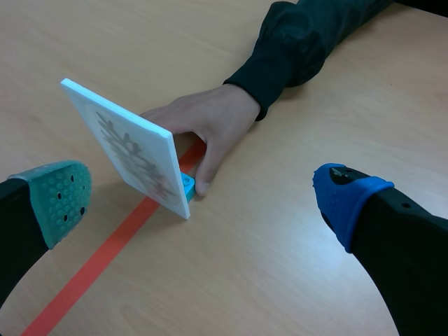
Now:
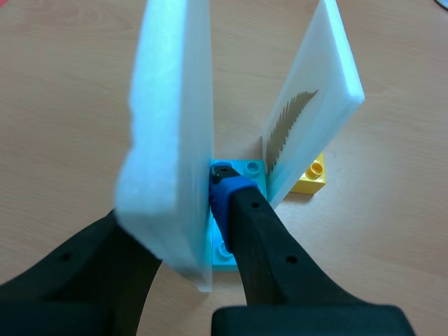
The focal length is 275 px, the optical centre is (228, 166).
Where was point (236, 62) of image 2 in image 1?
[427, 158]
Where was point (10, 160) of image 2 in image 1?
[276, 197]
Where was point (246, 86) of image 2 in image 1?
[435, 180]
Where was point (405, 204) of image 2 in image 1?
out of view
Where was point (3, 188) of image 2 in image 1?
[273, 214]
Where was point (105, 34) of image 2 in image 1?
[331, 117]
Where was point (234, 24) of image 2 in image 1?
[429, 124]
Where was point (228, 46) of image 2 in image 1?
[422, 143]
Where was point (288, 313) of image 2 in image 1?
on the gripper
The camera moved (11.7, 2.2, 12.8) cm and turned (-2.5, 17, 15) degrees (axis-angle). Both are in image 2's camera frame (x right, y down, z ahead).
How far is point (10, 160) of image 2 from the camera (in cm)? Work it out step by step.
In image 1: (276, 197)
Lens distortion: small
With the camera's turn undone = (276, 197) rotated by (2.5, -17, -15) degrees = (199, 182)
Parallax in x = 199 - 10 = 189 px
Pixels from centre = 199 - 228 = -29 px
Depth = (focal length * move right - pixels from centre * move ahead) / parallax = (275 * 11.7 - (-29) * 12.8) / 189 = (3217.5 - (-371.2)) / 189 = 3588.7 / 189 = 19.0 cm
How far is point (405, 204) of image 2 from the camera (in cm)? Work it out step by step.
In image 1: out of view, so can't triangulate
Depth by eye ≈ 20.5 cm
